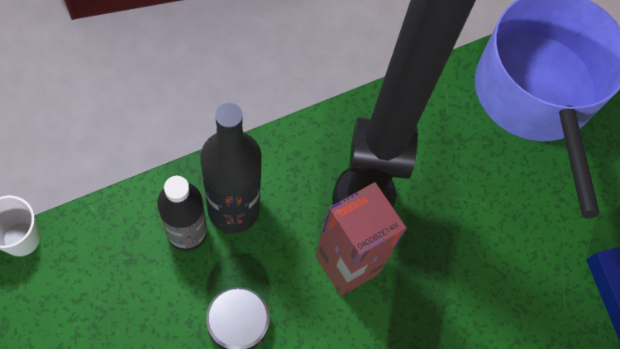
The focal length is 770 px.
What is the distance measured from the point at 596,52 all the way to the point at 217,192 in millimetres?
654

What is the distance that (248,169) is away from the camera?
36.35 inches

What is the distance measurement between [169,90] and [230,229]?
92.0cm

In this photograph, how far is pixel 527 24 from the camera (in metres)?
1.24

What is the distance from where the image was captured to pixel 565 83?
4.053 feet

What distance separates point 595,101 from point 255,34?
3.340ft

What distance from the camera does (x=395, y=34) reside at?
2037 mm

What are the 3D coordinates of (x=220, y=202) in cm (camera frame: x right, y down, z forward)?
(-11.6, 3.6, 99.0)

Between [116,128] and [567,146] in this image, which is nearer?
[567,146]

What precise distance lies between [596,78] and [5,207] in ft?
2.99

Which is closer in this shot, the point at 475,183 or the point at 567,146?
the point at 567,146

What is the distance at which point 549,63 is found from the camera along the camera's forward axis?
1.25 m

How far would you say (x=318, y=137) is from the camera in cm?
117.0

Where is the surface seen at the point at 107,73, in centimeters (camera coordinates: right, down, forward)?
(-51.5, -25.7, 193.0)

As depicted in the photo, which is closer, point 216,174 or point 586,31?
point 216,174

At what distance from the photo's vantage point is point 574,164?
1.04 m

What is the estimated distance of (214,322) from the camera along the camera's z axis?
1.01m
